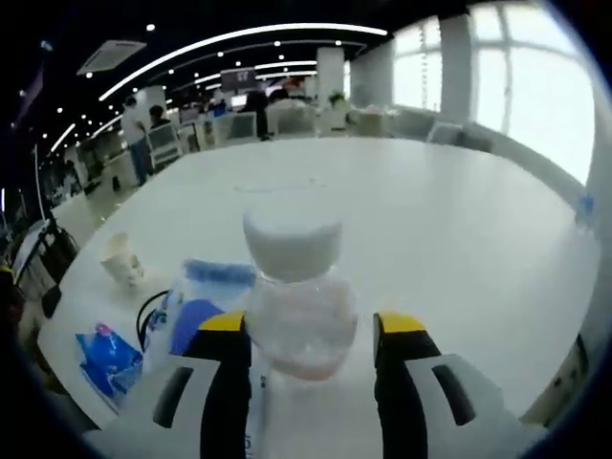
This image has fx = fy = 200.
The surface at column 444, row 120 has a depth from the camera of 7.2 ft.
The z-distance from the camera to the surface at column 165, row 130 is 6.9 ft.
The surface at column 398, row 156 and the surface at column 316, row 189 differ in depth, and the closer of them is the surface at column 316, row 189.
As the crow flies, the surface at column 279, row 66 to the surface at column 165, row 130 is 13.8 ft.
The estimated distance from the surface at column 313, row 123 to the surface at column 316, row 189 is 6.1 ft.
Looking through the camera, the surface at column 279, row 66 is about 14.7 ft away.
